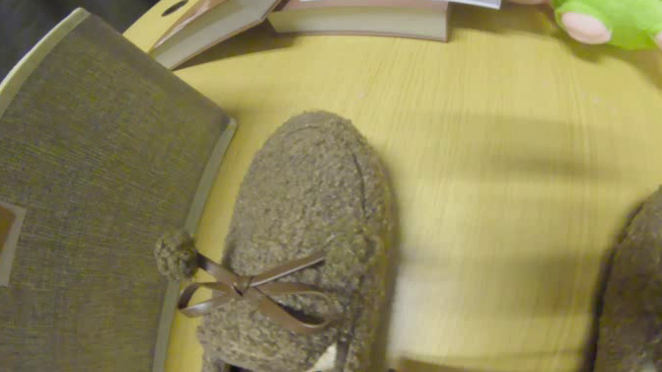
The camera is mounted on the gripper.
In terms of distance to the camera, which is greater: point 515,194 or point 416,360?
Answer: Point 515,194
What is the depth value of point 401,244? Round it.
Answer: 17 cm
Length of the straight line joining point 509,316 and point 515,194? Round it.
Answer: 8 cm
